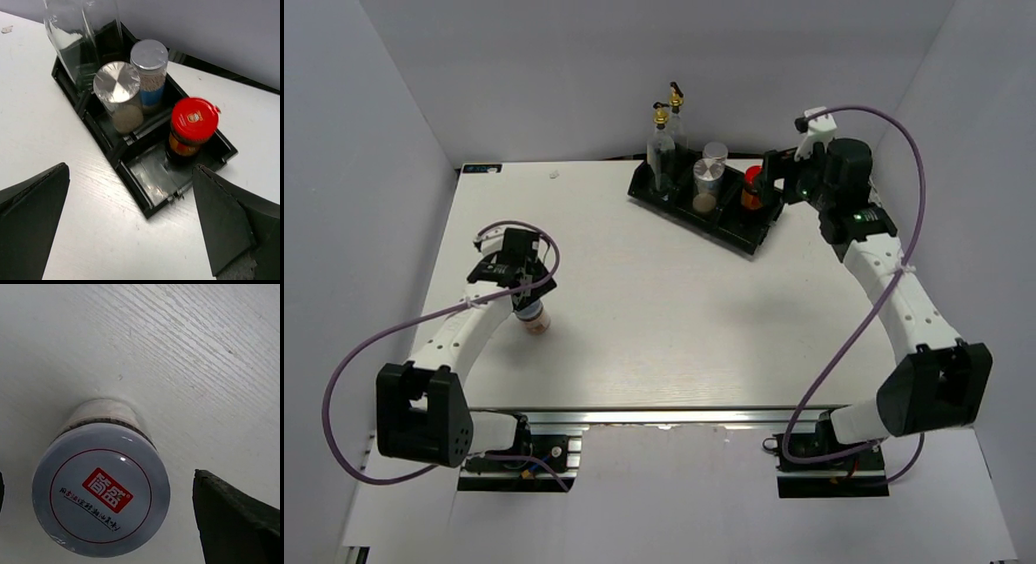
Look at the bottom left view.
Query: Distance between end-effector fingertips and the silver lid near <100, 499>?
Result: roughly 10 millimetres
